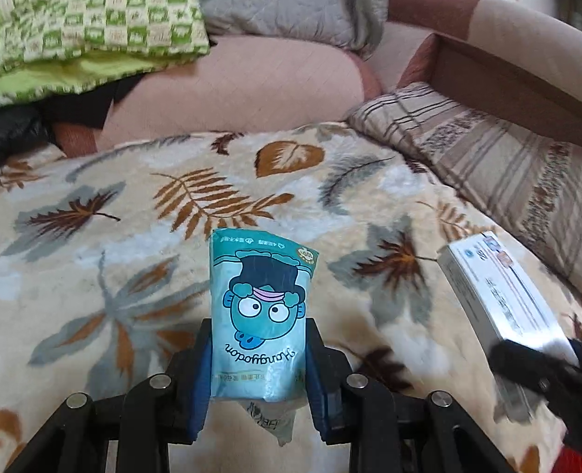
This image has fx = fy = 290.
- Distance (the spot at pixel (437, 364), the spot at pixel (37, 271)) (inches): 14
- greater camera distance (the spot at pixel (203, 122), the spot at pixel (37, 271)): spot at pixel (203, 122)
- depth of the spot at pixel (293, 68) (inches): 22
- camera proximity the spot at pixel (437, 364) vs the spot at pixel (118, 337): spot at pixel (118, 337)
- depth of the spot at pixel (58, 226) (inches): 9
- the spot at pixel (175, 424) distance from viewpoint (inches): 2
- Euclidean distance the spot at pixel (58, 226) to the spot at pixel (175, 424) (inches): 12
